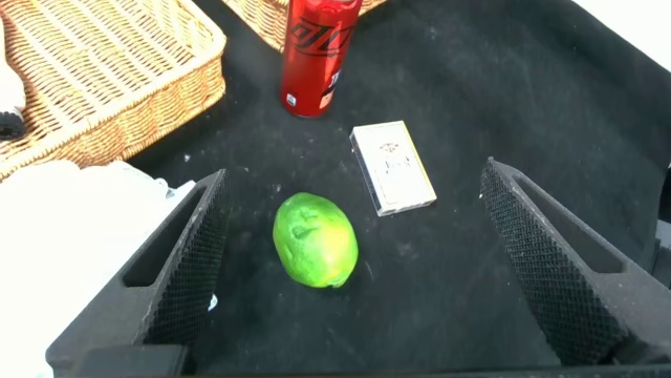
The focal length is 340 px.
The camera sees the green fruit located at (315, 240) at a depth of 255 mm.
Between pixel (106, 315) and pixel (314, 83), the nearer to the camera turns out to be pixel (106, 315).
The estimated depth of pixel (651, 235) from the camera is 418 mm.
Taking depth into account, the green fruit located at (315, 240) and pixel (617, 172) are 448 mm apart.
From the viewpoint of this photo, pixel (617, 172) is 451 mm away.
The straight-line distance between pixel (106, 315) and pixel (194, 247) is 26 mm.
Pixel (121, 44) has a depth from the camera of 347 mm.
